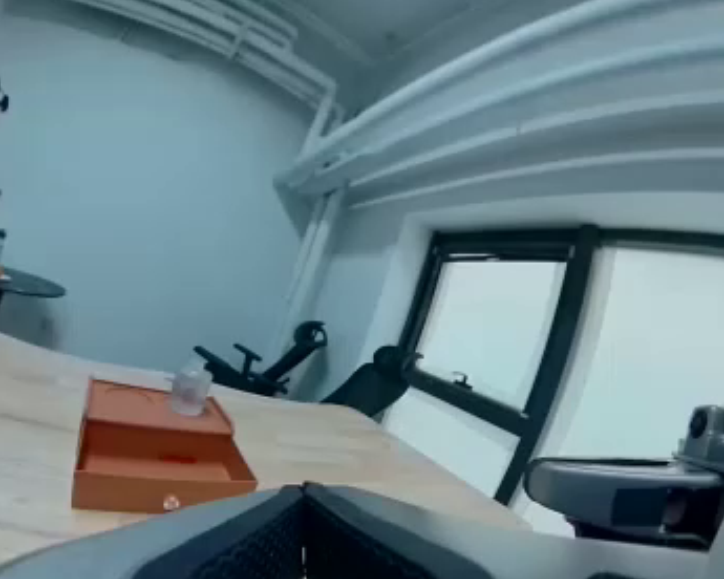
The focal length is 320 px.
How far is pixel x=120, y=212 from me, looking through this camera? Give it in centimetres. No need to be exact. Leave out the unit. 183
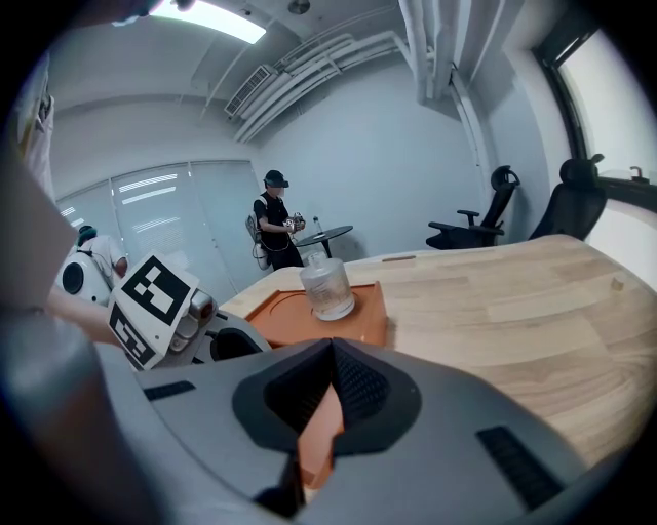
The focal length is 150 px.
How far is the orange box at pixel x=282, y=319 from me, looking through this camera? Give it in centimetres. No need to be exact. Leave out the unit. 26
